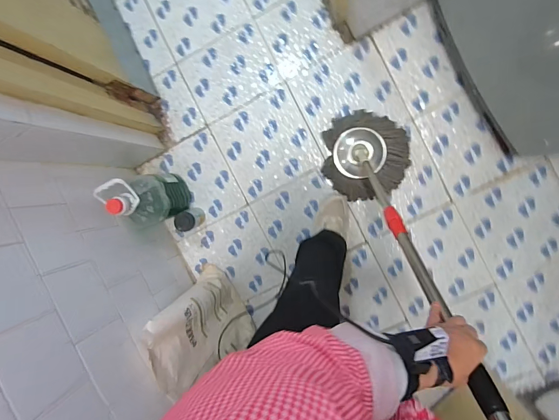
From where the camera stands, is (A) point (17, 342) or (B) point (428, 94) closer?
(A) point (17, 342)

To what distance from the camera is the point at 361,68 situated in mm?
1129

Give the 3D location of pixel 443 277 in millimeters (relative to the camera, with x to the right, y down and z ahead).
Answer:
(558, 231, 1175)

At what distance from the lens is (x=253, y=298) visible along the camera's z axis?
1255 millimetres

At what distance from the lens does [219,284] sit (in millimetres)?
1131

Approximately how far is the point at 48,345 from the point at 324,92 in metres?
1.021

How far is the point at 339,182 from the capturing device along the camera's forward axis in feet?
3.805

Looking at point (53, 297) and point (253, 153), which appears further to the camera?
point (253, 153)

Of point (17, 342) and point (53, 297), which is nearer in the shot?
point (17, 342)

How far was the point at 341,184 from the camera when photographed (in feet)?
3.799

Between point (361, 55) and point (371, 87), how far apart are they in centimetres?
10.7

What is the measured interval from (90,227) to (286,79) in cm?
77.0

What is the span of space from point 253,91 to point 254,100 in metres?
0.032

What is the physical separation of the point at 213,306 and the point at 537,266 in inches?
42.15

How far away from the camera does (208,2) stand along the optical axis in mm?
1197

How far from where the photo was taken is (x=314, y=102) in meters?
1.174

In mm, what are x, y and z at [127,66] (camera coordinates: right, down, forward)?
(-532, -504, 1203)

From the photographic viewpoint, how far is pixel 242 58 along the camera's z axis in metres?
1.190

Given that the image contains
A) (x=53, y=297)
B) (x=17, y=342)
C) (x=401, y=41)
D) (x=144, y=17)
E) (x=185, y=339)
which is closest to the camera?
(x=17, y=342)

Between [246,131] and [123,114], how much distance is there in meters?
0.388

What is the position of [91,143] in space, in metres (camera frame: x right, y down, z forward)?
(-0.575, -0.203, 1.050)

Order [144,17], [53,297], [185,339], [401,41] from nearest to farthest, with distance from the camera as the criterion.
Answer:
[53,297]
[185,339]
[401,41]
[144,17]

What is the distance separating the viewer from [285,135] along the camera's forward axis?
3.916 feet
